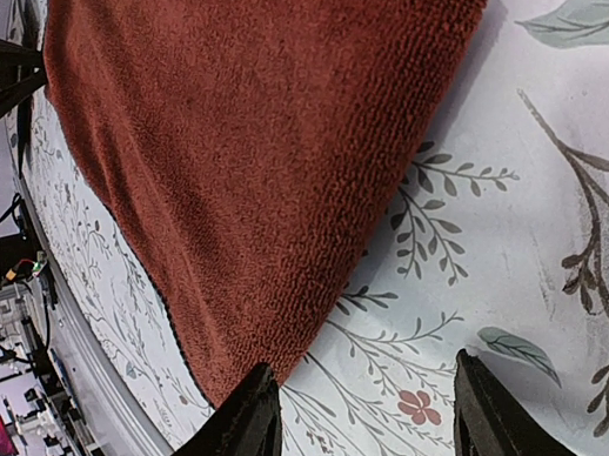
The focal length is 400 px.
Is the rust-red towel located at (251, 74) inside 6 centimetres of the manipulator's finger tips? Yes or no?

no

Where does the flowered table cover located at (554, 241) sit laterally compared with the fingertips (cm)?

right by 4.0

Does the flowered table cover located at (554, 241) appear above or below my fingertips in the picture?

above

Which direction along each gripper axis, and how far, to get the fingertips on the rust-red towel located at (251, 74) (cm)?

left by 3.3, up by 6.7, forward by 4.9

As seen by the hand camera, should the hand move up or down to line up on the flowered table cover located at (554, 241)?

up

